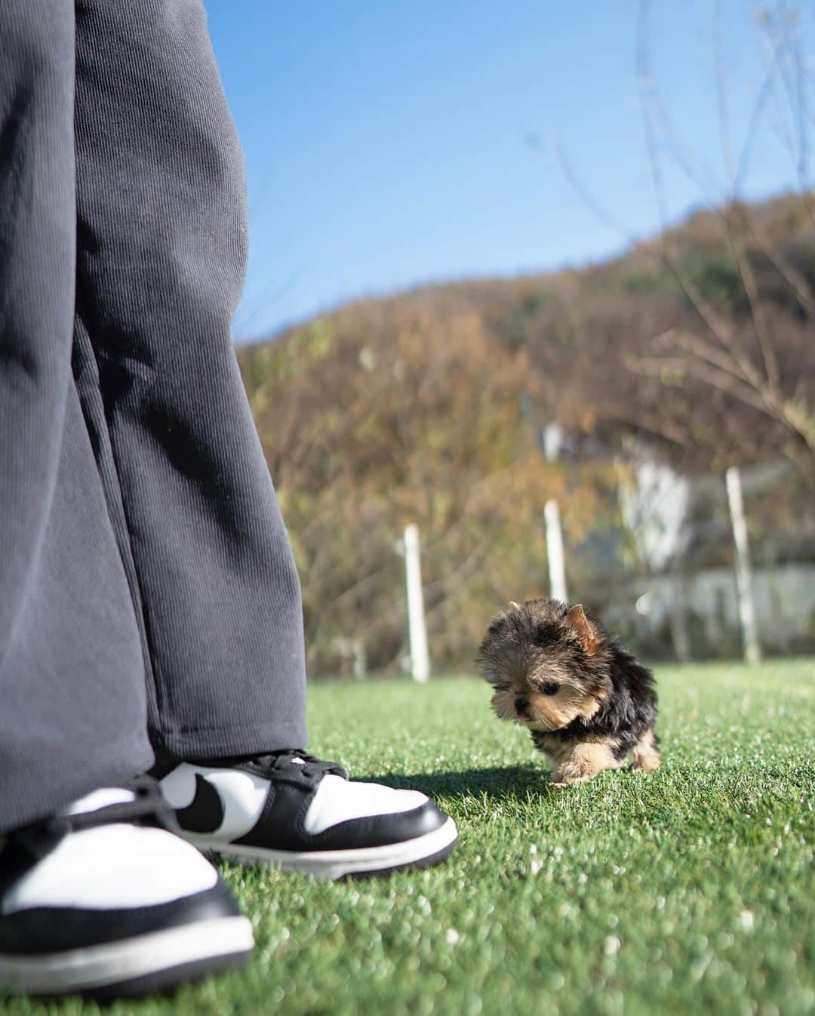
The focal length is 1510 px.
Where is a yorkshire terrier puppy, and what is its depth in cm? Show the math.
Pixel: (571, 689)
Opposite edges: (500, 614), (648, 770)
Size in pixels = √((648 - 500)² + (770 - 614)²) = 215 px
Actual size ≈ 19.8 cm
Distance from the camera = focal length × actual size / size in pixels = 1510 × 19.8 / 215 = 139.1 cm
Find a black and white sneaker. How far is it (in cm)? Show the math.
Pixel: (306, 816)
Opposite edges: (161, 789), (454, 840)
Size in pixels = √((454 - 161)² + (840 - 789)²) = 297 px
Actual size ≈ 20.5 cm
Distance from the camera = focal length × actual size / size in pixels = 1510 × 20.5 / 297 = 104.2 cm
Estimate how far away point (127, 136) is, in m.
1.065
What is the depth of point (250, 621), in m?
1.037
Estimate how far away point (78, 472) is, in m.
0.999
